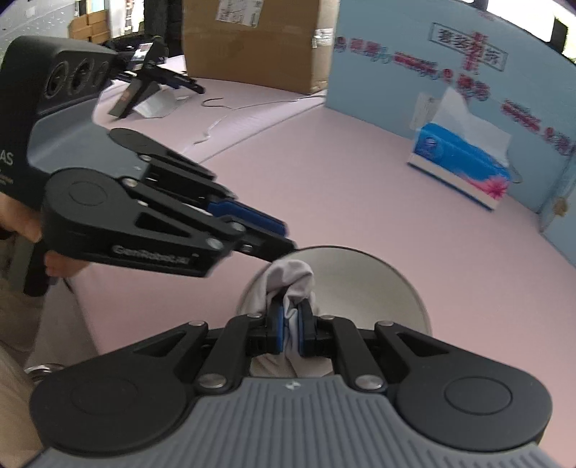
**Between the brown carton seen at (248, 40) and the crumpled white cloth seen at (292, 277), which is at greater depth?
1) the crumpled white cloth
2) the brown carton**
2) the brown carton

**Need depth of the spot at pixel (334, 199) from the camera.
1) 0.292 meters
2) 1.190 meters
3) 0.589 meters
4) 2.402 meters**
1) 0.292 meters

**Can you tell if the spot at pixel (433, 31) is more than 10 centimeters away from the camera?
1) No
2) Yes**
2) Yes

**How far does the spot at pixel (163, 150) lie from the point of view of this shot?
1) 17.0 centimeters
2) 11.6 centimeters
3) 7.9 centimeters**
1) 17.0 centimeters

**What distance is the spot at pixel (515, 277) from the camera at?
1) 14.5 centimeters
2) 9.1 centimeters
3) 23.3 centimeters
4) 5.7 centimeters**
3) 23.3 centimeters

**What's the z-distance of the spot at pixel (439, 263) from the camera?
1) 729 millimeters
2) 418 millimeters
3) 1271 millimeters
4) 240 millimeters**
4) 240 millimeters

